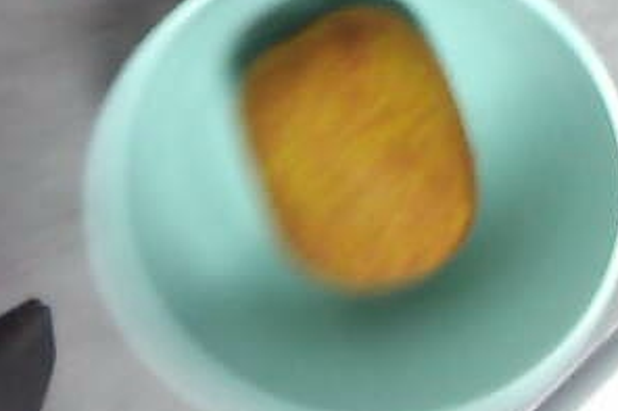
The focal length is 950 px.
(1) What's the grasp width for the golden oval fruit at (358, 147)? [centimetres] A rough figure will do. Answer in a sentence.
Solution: The true width of the golden oval fruit at (358, 147) is 5 centimetres.
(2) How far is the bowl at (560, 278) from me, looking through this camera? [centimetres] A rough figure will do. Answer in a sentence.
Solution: The depth of the bowl at (560, 278) is 24 centimetres.
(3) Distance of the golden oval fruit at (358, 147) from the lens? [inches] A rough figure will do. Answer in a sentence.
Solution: The golden oval fruit at (358, 147) has a depth from the camera of 9 inches.
